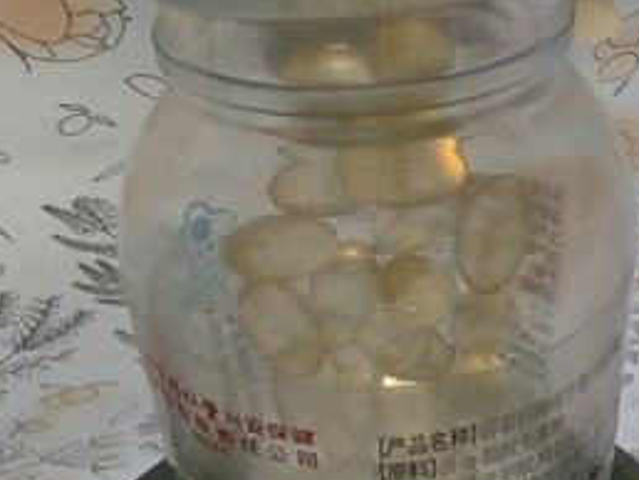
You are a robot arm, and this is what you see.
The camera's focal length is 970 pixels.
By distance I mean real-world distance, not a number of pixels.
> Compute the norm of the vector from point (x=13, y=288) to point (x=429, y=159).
0.142 m.
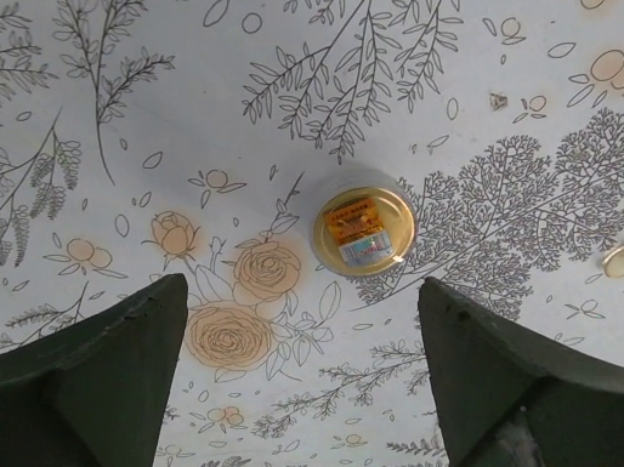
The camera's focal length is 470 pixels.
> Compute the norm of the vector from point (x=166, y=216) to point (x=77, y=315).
0.066 m.
